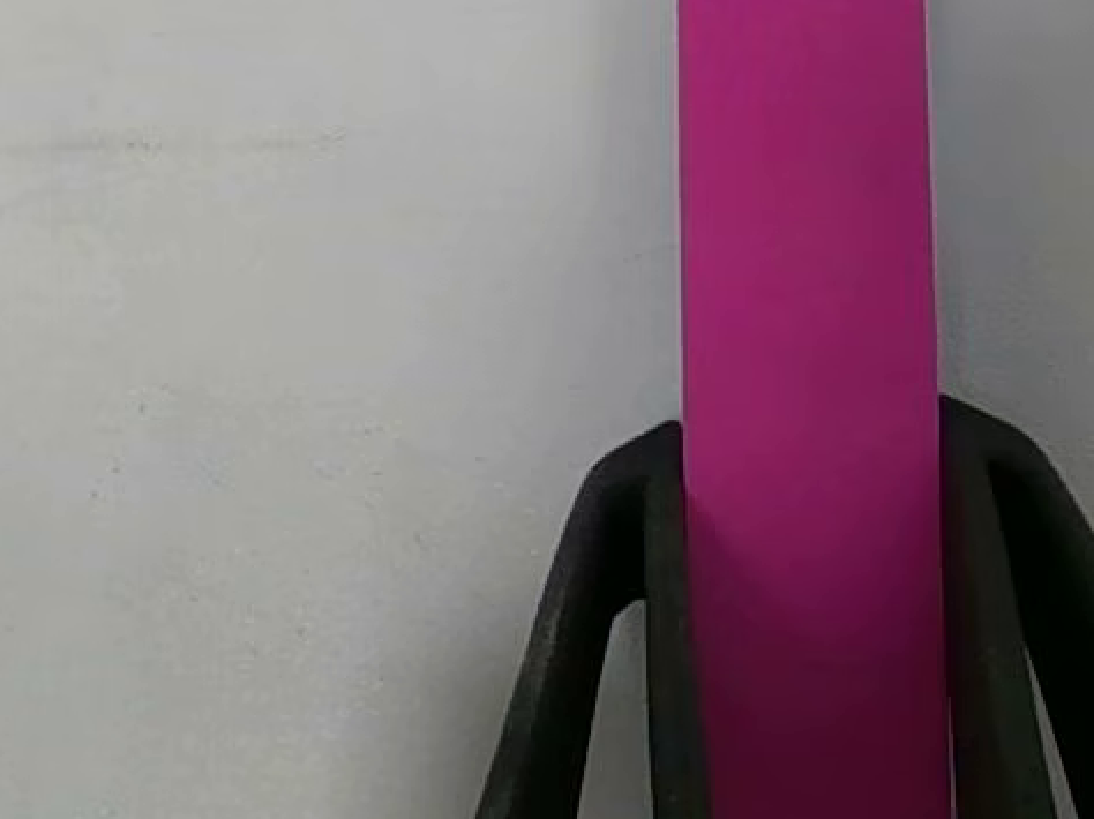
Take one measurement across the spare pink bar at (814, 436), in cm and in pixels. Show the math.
Real span ≈ 2.0 cm
Edge pixels: (681, 445), (939, 429)
Apparent span = √((939 - 681)² + (445 - 429)²) = 258 px
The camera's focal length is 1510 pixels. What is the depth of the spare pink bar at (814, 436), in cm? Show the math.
Distance from the camera = focal length × real span / apparent span = 1510 × 2.0 / 258 = 11.7 cm
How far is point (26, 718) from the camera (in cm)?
13.7
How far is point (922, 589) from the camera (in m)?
0.12
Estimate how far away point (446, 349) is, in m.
0.14
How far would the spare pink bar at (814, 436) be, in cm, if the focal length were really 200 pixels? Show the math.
Distance from the camera = focal length × real span / apparent span = 200 × 2.0 / 258 = 1.6 cm
